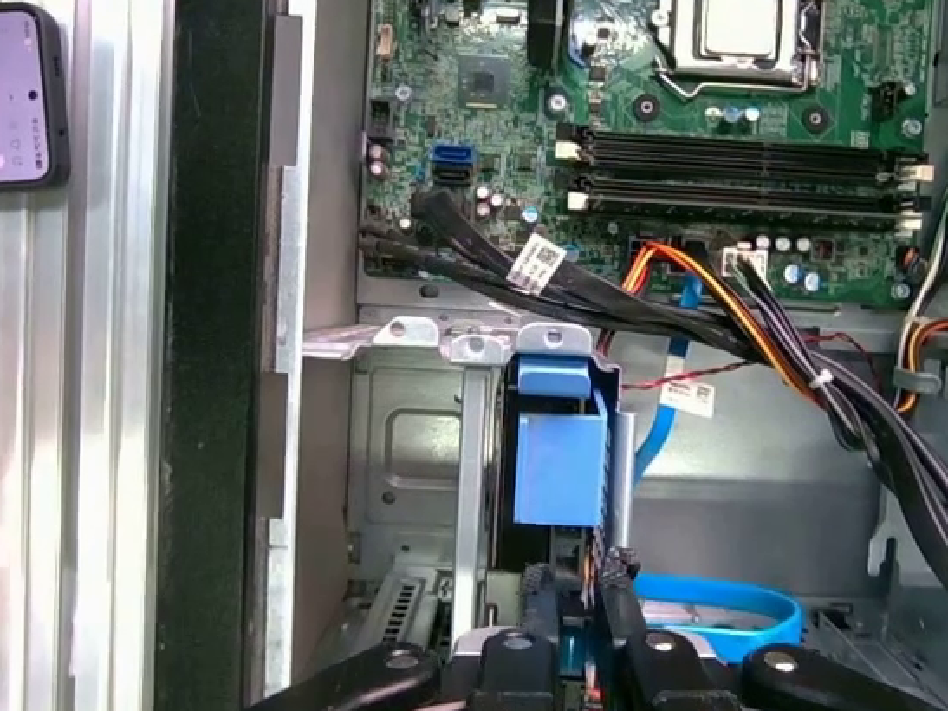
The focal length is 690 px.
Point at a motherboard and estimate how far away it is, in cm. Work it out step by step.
Location: (695, 75)
Opposite edges: (372, 90), (926, 104)
Size in the image = √((926 - 372)² + (104 - 90)²) = 554 px
Real size ≈ 24.2 cm
Depth = focal length · real size / size in the image = 690 · 24.2 / 554 = 30.1 cm
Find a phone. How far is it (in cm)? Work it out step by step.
Location: (25, 134)
Opposite edges: (25, 4), (25, 188)
Size in the image = 188 - 4 = 184 px
Real size ≈ 7.8 cm
Depth = focal length · real size / size in the image = 690 · 7.8 / 184 = 29.2 cm
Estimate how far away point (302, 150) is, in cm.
14.7
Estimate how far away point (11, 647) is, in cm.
31.9
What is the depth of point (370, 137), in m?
0.286
